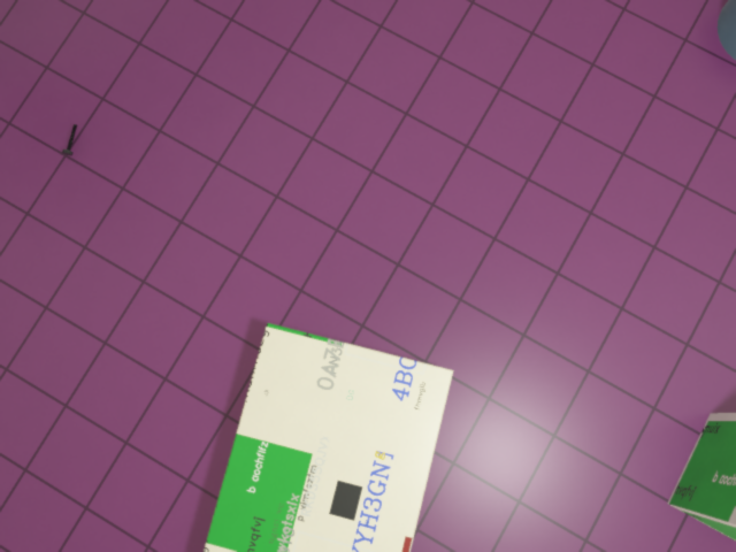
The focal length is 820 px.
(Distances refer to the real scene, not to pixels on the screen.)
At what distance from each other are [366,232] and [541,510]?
21.9cm

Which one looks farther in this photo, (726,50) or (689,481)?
(726,50)

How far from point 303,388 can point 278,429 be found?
29mm

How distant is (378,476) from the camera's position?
19.73 inches

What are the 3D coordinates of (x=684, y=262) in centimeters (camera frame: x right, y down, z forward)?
(21.8, -0.9, 56.2)

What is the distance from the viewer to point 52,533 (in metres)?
0.54

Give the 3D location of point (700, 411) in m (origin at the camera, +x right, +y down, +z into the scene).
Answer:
(0.222, 0.090, 0.545)

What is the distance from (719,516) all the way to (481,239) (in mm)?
228

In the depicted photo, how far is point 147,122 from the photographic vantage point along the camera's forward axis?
0.59 meters

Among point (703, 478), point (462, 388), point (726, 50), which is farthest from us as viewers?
point (726, 50)

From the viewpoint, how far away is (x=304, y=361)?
514 millimetres

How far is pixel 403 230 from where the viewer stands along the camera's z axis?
0.57 metres

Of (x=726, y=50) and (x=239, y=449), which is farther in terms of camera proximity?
(x=726, y=50)

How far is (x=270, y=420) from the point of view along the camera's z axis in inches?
20.02

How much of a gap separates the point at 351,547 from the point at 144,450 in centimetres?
15.8

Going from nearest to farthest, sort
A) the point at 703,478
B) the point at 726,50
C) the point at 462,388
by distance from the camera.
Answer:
the point at 703,478 < the point at 462,388 < the point at 726,50

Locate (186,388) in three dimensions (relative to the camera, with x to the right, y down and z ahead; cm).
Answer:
(-12.3, 7.6, 55.5)

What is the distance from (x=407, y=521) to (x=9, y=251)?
331 millimetres

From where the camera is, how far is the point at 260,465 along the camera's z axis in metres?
0.50

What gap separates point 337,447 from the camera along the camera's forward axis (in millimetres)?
505

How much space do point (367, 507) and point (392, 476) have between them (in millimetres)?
24

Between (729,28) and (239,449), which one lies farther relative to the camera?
(729,28)

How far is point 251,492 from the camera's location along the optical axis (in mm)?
501
